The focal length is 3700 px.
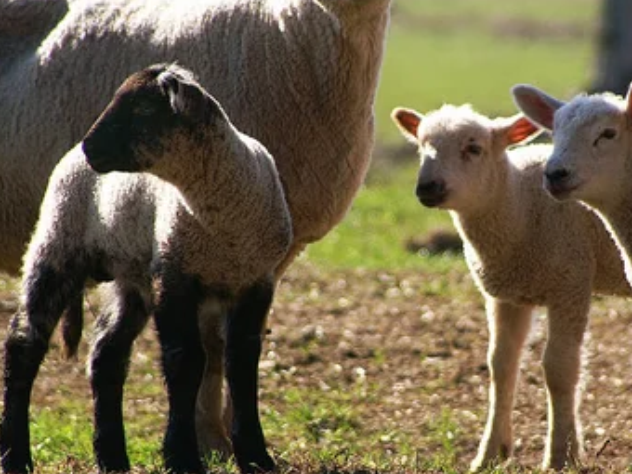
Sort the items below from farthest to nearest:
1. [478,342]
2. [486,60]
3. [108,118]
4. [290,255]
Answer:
1. [486,60]
2. [478,342]
3. [290,255]
4. [108,118]

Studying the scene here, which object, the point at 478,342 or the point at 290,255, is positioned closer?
the point at 290,255

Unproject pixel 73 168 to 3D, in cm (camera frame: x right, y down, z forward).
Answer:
(-91, -26, 1394)

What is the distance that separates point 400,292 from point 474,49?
2298 inches

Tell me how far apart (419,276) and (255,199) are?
9.14 m

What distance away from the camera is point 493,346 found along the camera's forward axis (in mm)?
16157

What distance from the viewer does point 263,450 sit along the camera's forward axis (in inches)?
539

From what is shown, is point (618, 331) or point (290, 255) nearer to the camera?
point (290, 255)

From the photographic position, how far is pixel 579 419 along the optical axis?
1614cm

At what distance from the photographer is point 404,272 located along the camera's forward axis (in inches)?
894

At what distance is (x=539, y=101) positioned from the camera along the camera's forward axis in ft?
49.2

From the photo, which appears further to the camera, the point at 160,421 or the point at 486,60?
the point at 486,60

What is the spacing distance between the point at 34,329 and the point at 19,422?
1.23 ft

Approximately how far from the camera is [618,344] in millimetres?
19274

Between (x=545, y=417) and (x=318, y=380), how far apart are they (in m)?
1.37

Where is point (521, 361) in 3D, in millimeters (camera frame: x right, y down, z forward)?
(992, 601, 17875)

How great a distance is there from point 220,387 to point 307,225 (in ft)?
2.46

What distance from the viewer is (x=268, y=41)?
15.4 meters

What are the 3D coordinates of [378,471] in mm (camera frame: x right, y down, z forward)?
(236, 887, 14028)

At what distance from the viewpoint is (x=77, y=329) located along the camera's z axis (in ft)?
49.2

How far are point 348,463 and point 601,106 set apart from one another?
5.66ft

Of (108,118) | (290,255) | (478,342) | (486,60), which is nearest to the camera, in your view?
(108,118)

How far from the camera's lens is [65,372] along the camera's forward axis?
1851cm
